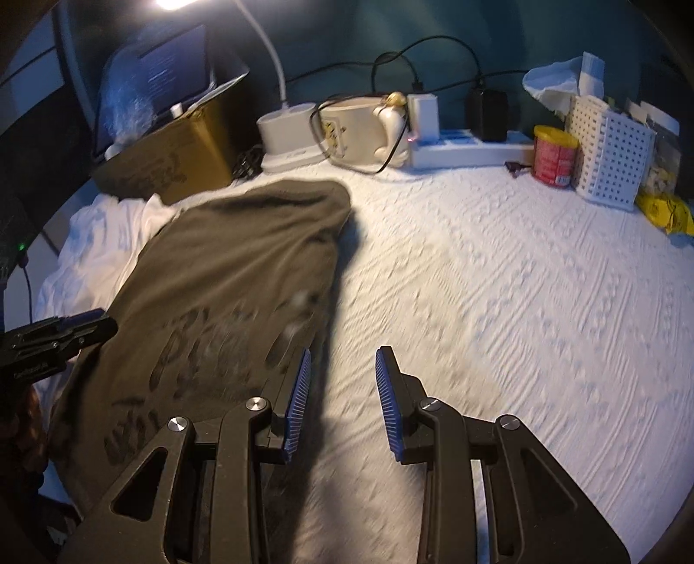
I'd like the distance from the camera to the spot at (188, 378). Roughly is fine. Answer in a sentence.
In this image, the depth of the spot at (188, 378) is roughly 144 mm.

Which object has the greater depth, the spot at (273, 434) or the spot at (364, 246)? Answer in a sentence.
Comparing the spot at (273, 434) with the spot at (364, 246), the object at greater depth is the spot at (364, 246).

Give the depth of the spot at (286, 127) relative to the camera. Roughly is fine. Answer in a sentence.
The spot at (286, 127) lies at roughly 326 mm from the camera.

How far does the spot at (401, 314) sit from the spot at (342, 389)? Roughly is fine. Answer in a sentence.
A string stretched from the spot at (342, 389) to the spot at (401, 314) would measure 60 mm.

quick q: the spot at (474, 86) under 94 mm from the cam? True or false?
false

